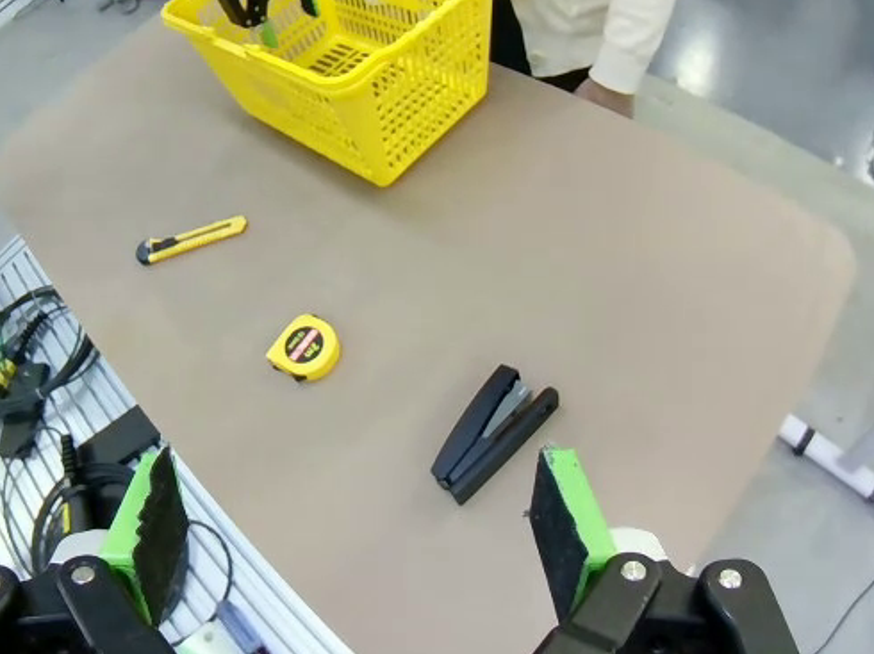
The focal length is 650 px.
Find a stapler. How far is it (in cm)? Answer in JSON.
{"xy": [505, 412], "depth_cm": 51.2}
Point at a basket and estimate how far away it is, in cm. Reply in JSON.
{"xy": [371, 79], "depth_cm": 56.2}
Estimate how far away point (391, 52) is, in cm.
55.6
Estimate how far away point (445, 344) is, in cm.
59.1
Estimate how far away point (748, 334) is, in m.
0.505
